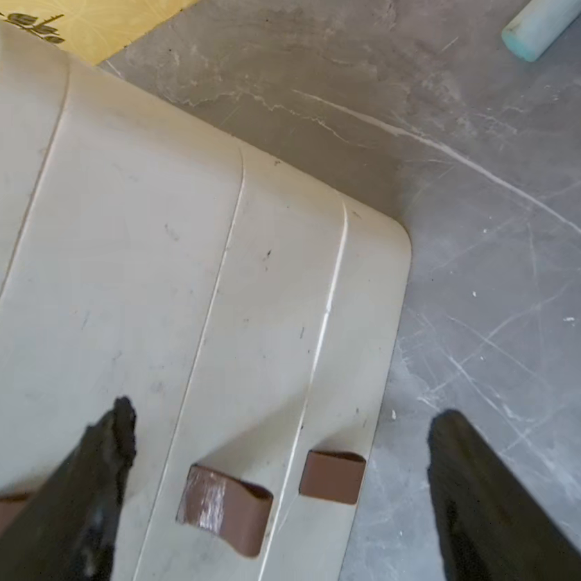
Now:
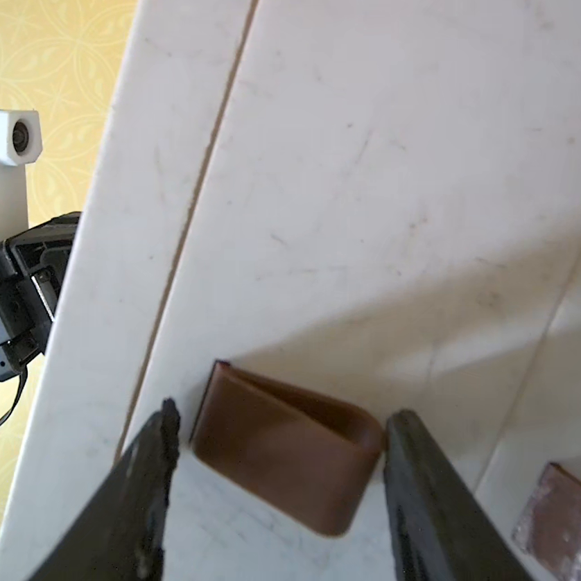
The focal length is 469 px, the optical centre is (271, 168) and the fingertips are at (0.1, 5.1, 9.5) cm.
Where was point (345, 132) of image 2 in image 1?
[72, 317]
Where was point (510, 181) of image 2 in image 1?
[163, 320]
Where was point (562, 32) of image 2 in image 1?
[183, 241]
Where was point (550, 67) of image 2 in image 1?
[179, 258]
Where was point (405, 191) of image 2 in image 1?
[108, 341]
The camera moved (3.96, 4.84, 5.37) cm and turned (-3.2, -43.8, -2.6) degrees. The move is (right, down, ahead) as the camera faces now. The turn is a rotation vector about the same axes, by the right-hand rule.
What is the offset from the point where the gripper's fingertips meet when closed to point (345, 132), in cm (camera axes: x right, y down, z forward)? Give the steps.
In image 1: (72, 317)
Lens distortion: small, but non-square pixels can throw off triangulation
Depth by eye ≈ 9.2 cm
Right of the camera = (x - centre x) × depth / focal length = (345 - 271) × 9.2 / 469 = 1.5 cm
Down from the camera = (y - centre y) × depth / focal length = (132 - 168) × 9.2 / 469 = -0.7 cm
Offset = (right, down, depth) - fingertips = (1.5, -0.7, 9.2) - (0.1, 5.1, 9.5) = (1.4, -5.8, -0.3) cm
Between the fingers? no
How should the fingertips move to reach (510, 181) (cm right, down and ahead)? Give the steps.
In image 1: (163, 320)
Lens distortion: small, but non-square pixels can throw off triangulation
Depth by eye ≈ 9.3 cm
Right of the camera = (x - centre x) × depth / focal length = (510 - 271) × 9.3 / 469 = 4.7 cm
Down from the camera = (y - centre y) × depth / focal length = (181 - 168) × 9.3 / 469 = 0.3 cm
Offset = (right, down, depth) - fingertips = (4.7, 0.3, 9.3) - (0.1, 5.1, 9.5) = (4.6, -4.8, -0.2) cm
Between the fingers? no
